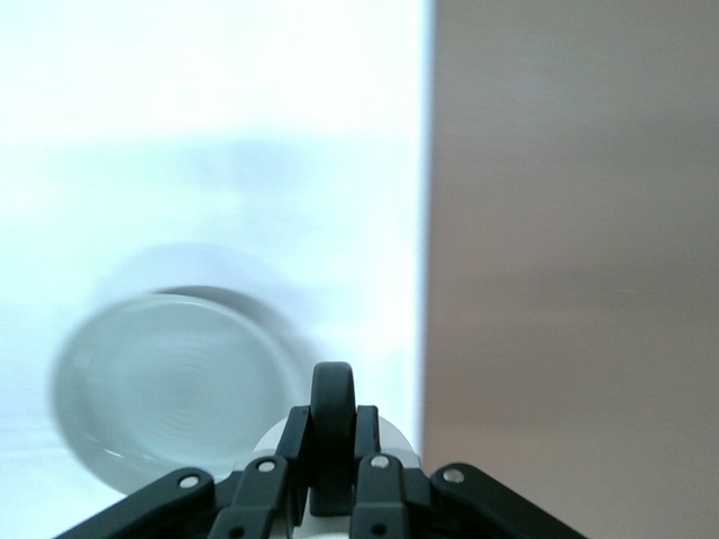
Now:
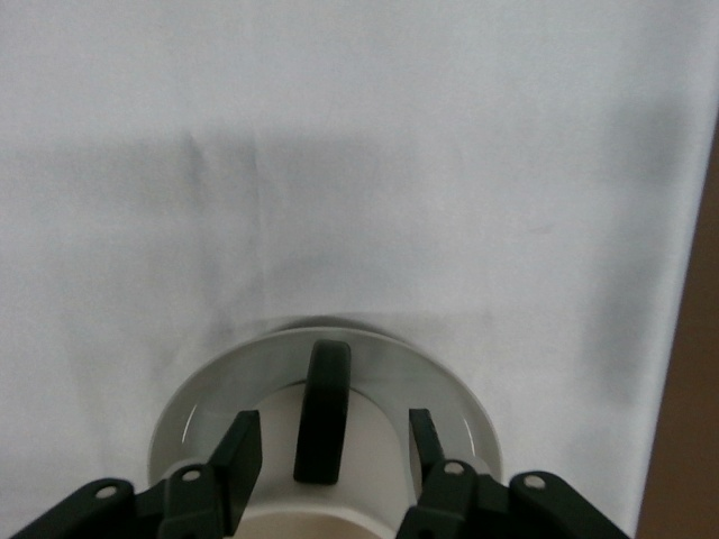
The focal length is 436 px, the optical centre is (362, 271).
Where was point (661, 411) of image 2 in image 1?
[430, 355]
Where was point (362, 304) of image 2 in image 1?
[206, 275]
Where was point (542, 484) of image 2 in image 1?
on the gripper
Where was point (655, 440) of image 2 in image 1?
[429, 377]
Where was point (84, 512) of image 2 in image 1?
on the gripper
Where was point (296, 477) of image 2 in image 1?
moved
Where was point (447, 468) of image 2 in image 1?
on the gripper
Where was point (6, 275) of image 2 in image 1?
out of view
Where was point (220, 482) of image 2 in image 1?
on the gripper
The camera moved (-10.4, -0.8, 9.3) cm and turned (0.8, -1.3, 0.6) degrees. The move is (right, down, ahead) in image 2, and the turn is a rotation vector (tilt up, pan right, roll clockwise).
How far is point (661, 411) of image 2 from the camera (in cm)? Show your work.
In image 1: (430, 355)
Lens distortion: small
With the camera's turn undone = (430, 355) rotated by (-0.8, 1.3, -0.6) degrees = (441, 361)
Shift in x = 441 − 661 = -220 px
Pixels from centre = 441 − 362 = 79 px
Depth = (focal length × move right − pixels from centre × move ahead) ÷ shift = (436 × (-10.4) − 79 × 9.3) ÷ (-220) = (-4534.4 − 734.7) ÷ (-220) = -5269.1 ÷ (-220) = 24.0 cm
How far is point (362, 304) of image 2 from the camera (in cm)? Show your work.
In image 1: (206, 275)
Lens distortion: small
With the camera's turn undone = (206, 275) rotated by (-0.8, 1.3, -0.6) degrees = (217, 283)
Shift in x = 217 − 362 = -145 px
Pixels from centre = 217 − 362 = -145 px
Depth = (focal length × move right − pixels from centre × move ahead) ÷ shift = (436 × (-10.4) − (-145) × 9.3) ÷ (-145) = (-4534.4 − (-1348.5)) ÷ (-145) = -3185.9 ÷ (-145) = 22.0 cm
